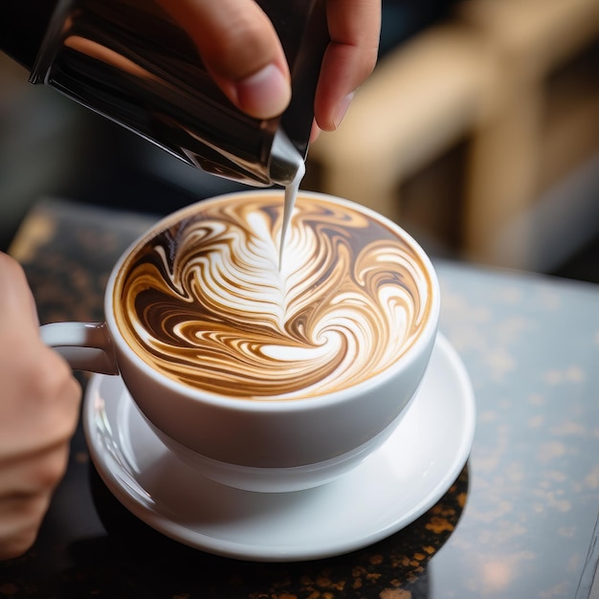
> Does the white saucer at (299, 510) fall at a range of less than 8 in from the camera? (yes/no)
No
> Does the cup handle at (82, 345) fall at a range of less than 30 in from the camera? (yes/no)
Yes
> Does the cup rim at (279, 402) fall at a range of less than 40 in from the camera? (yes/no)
Yes
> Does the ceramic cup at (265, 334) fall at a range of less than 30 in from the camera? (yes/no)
Yes
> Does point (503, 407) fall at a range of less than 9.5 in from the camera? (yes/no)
No
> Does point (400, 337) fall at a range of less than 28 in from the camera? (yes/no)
Yes
